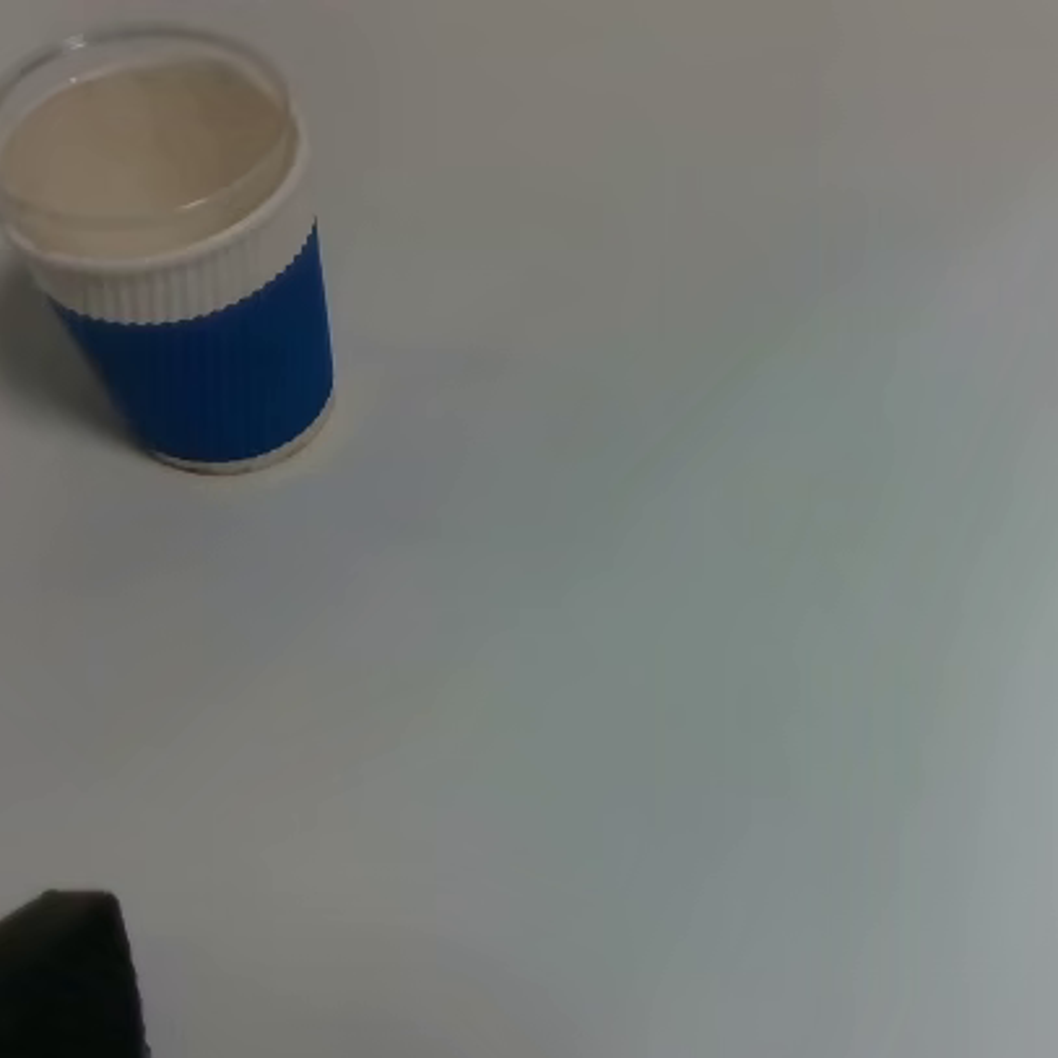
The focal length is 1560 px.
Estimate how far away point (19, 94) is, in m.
0.37
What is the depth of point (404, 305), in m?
0.48
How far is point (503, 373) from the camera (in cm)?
46.2
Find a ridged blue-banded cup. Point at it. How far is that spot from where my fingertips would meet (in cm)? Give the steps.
Where the fingertips would meet: at (824, 1036), depth ≈ 12.0 cm
Ridged blue-banded cup: at (180, 261), depth ≈ 36.4 cm
Forward = object depth - fingertip depth = 36.4 - 12.0 = 24.4 cm
Right of the fingertips ≈ -13.9 cm
Down from the fingertips ≈ -11.7 cm
Distance = √(forward² + right² + down²) = √(24.4² + (-13.9)² + (-11.7)²) = 30.4 cm
